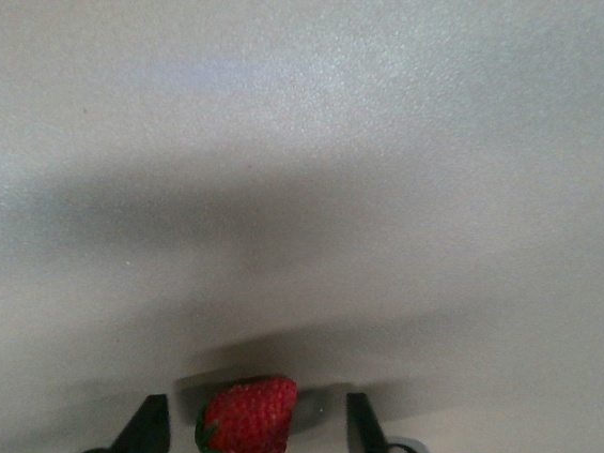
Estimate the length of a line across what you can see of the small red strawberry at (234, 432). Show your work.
True size ≈ 3.3 cm
Edges: (195, 441), (289, 420)
Size in the image = √((289 - 195)² + (441 - 420)²) = 96 px
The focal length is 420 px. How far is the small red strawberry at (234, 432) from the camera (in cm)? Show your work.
Distance = focal length × true size / size in the image = 420 × 3.3 / 96 = 14.4 cm
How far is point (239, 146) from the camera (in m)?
0.131
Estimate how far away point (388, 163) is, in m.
0.133
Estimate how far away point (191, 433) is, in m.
0.159
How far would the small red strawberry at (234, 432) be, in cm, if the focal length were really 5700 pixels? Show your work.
Distance = focal length × true size / size in the image = 5700 × 3.3 / 96 = 195.9 cm
